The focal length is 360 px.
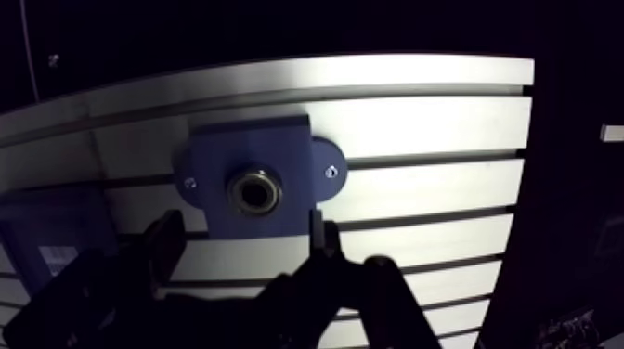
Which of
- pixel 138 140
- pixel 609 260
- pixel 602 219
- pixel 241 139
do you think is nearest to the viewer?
pixel 241 139

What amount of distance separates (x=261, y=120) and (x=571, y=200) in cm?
175.7

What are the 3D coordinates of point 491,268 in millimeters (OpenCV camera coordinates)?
(168, 78, 290)

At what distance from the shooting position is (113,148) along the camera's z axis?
23.3 centimetres

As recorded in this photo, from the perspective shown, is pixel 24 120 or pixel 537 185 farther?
pixel 537 185

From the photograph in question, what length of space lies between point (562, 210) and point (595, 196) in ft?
0.824

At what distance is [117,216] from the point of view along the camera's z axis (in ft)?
0.845

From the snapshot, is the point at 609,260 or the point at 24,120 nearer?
the point at 24,120

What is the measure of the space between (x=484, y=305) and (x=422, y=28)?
10.54 inches

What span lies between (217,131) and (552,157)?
1.557m

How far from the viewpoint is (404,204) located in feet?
0.845

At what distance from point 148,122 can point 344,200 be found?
0.150m

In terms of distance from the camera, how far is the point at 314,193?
223 millimetres

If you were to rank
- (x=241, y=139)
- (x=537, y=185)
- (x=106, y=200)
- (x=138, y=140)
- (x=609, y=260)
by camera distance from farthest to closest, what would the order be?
1. (x=609, y=260)
2. (x=537, y=185)
3. (x=106, y=200)
4. (x=138, y=140)
5. (x=241, y=139)

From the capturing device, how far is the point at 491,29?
204 mm

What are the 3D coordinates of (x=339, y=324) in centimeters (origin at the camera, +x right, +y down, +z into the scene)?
(2.8, 12.9, 31.0)

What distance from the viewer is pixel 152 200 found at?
0.826 feet

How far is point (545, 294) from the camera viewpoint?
1.633 metres

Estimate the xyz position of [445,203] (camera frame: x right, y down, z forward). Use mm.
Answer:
(105, 15, 258)

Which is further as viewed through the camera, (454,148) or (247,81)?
(454,148)

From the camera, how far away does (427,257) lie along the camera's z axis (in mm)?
280

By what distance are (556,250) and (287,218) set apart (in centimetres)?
185.4

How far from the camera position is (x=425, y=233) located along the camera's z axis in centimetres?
27.0
